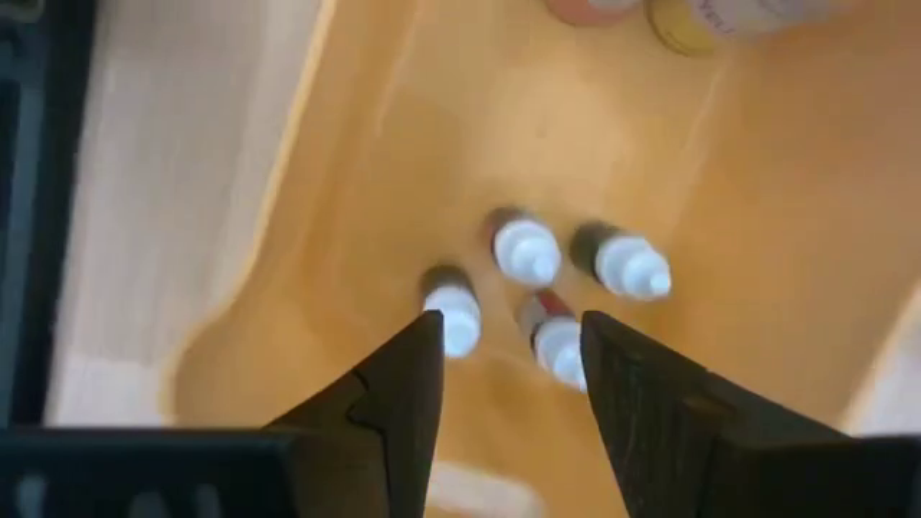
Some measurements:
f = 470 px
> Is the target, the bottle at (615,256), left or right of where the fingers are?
right
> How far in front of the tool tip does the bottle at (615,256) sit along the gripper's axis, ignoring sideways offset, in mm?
42 mm
